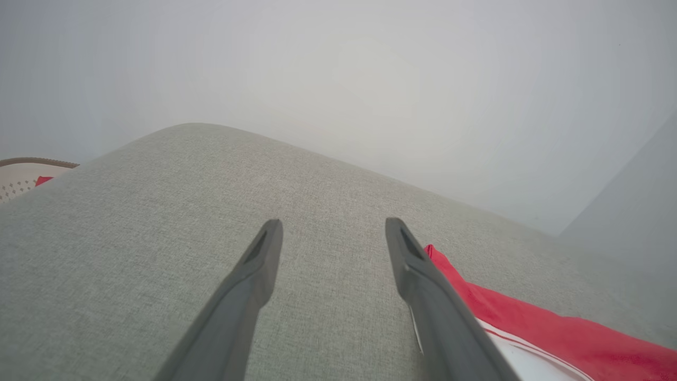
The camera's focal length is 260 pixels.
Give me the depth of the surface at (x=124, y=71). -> 57.8 cm
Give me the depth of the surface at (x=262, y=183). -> 30.3 cm
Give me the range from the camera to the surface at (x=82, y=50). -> 55.5 cm
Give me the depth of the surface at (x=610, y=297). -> 28.9 cm
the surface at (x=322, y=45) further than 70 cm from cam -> no
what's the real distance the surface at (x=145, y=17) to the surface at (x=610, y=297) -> 89.7 cm
